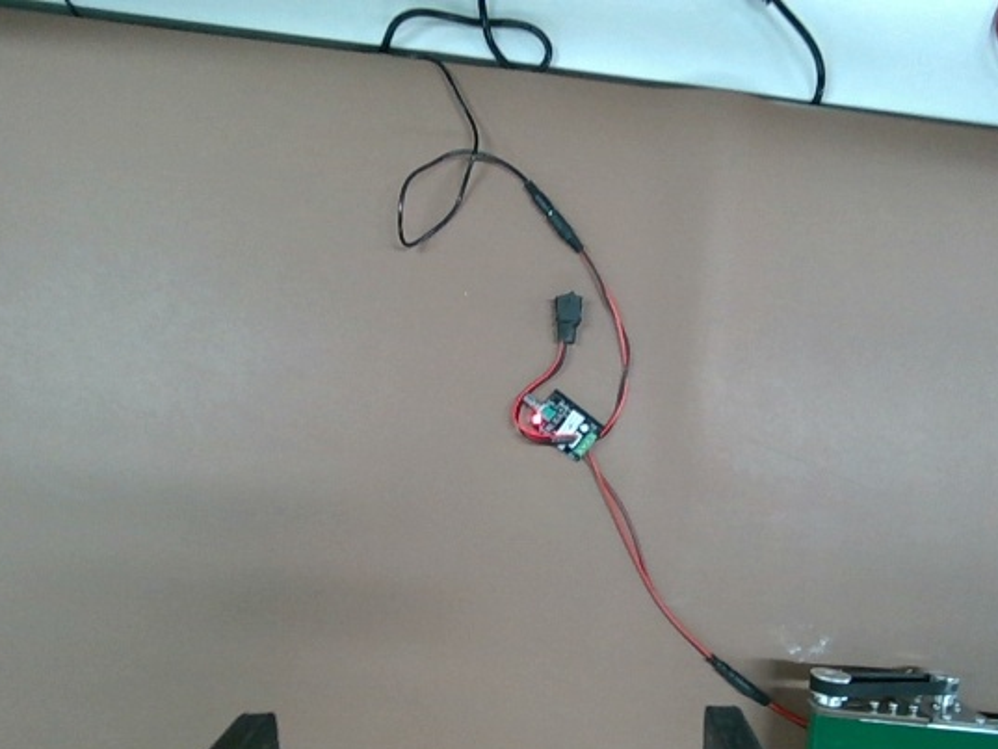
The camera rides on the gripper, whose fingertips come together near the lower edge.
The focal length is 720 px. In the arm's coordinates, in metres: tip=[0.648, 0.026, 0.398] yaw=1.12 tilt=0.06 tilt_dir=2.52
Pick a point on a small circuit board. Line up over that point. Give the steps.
Small circuit board: pixel (575, 428)
Spot straight below the gripper: (523, 520)
Error right in the image: about 0.041 m
Error up in the image: about 0.072 m
Image right, in the arm's axes = (cos(yaw), sin(yaw)) = (cos(1.12), sin(1.12)) = (0.436, 0.900)
Image up, in the arm's axes = (-sin(yaw), cos(yaw)) = (-0.900, 0.436)
Move = error right * image right + error up * image up = 0.041 * (0.436, 0.900) + 0.072 * (-0.900, 0.436) = (-0.047, 0.068) m
New position = tip + move = (0.648, 0.026) + (-0.047, 0.068) = (0.601, 0.094) m
Distance to move = sqrt((-0.047)^2 + 0.068^2) = 0.083 m
Lined up before moving (within 0.02 m)? 0.083 >= 0.02, so no
